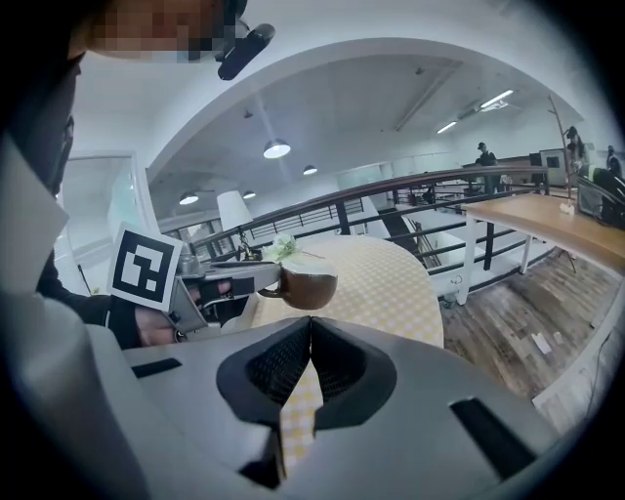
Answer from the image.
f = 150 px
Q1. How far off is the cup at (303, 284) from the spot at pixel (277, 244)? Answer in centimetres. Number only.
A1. 46.9

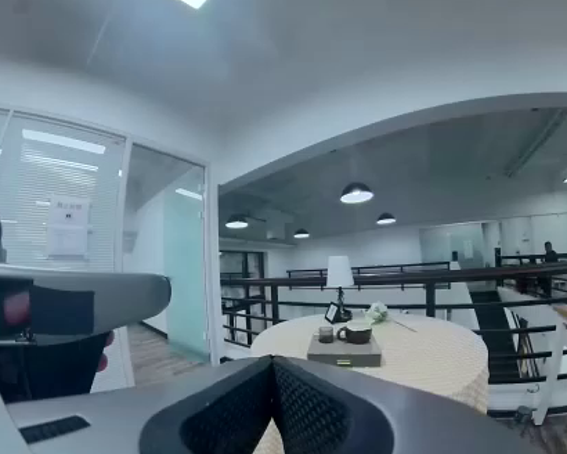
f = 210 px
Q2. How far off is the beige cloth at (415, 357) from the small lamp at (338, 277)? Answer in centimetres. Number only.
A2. 60.1

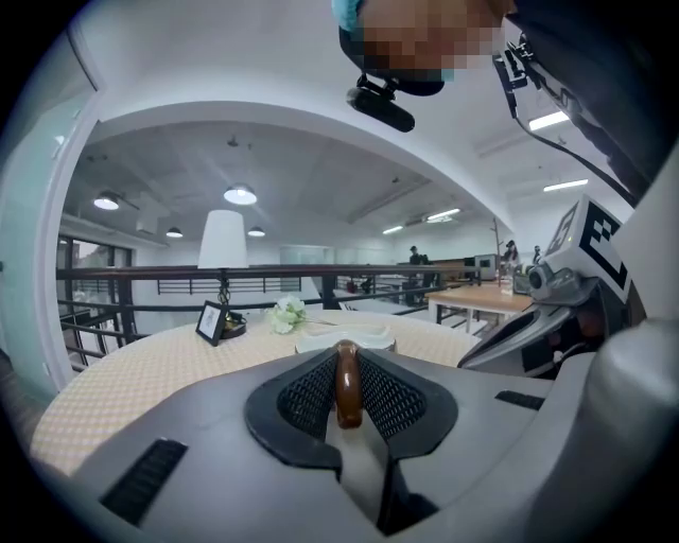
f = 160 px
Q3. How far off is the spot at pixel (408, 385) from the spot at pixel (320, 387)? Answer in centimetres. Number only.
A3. 5.1

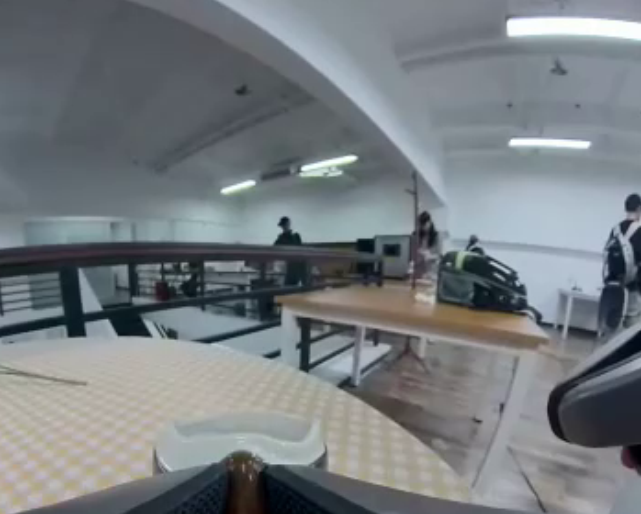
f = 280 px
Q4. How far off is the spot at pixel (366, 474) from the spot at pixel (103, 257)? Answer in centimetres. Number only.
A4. 92.2

